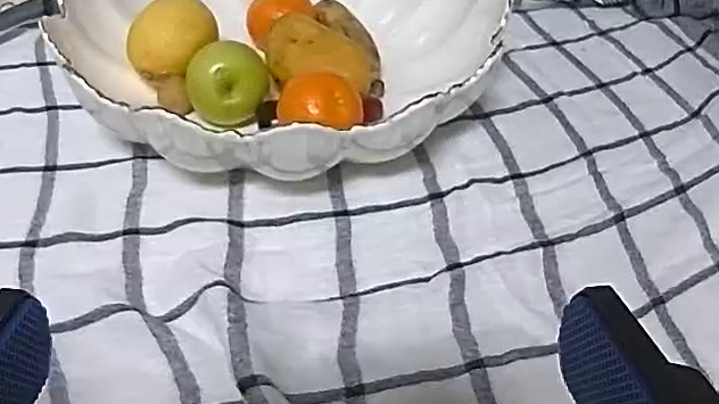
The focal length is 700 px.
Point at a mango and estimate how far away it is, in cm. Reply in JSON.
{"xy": [321, 43], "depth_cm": 41.6}
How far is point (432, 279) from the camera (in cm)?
32.3
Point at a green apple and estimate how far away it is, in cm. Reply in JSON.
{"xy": [225, 77], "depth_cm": 39.1}
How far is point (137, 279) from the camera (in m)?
0.322
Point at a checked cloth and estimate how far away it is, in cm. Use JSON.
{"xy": [352, 339], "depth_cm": 29.3}
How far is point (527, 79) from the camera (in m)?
0.471
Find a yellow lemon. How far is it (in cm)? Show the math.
Pixel: (170, 31)
Endpoints: (137, 70), (198, 1)
Size in the image = sqrt((198 - 137)^2 + (70 - 1)^2) = 92 px
Actual size ≈ 5.7 cm
Distance from the camera = focal length * actual size / size in the image = 700 * 5.7 / 92 = 43.4 cm
